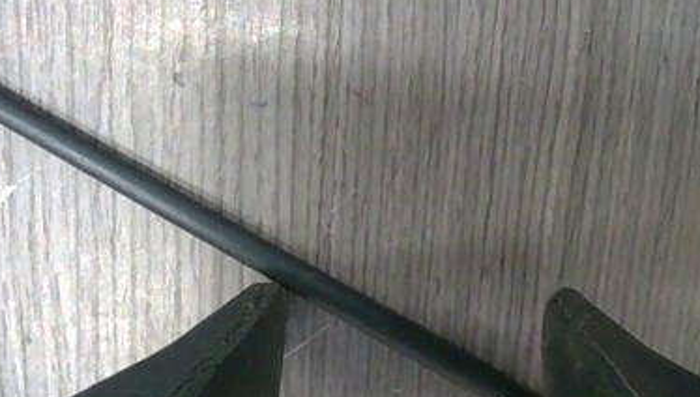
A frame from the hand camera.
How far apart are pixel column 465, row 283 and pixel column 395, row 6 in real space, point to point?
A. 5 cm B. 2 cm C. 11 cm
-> A
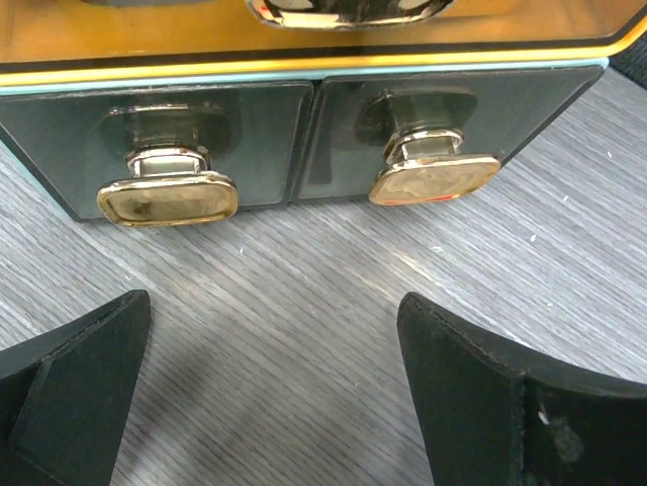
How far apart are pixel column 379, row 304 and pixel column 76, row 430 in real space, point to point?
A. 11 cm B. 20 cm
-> A
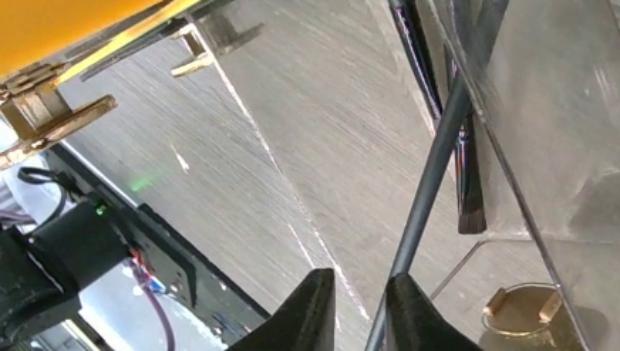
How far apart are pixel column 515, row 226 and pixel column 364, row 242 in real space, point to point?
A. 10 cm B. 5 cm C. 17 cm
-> A
